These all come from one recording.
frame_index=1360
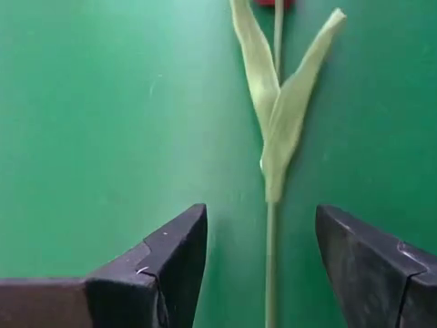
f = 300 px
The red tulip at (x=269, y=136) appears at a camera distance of 13cm.
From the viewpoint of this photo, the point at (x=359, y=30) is 16cm away.
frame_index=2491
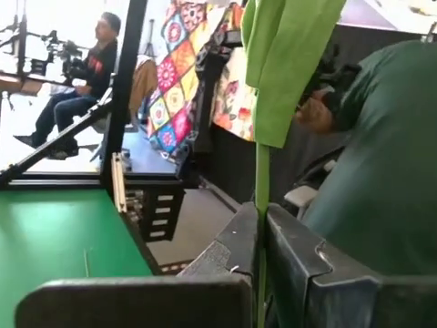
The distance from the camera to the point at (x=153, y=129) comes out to 390cm.
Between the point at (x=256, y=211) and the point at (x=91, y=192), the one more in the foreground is the point at (x=256, y=211).
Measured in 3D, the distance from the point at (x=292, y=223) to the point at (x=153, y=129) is 394cm.
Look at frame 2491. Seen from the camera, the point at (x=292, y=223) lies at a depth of 8cm.
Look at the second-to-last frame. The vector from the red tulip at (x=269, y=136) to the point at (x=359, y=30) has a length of 9cm.
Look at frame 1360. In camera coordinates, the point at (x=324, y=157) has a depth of 13cm.
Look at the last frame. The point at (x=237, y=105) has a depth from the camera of 278cm.
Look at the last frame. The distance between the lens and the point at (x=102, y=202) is 72cm.
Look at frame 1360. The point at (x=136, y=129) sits 15cm from the camera.
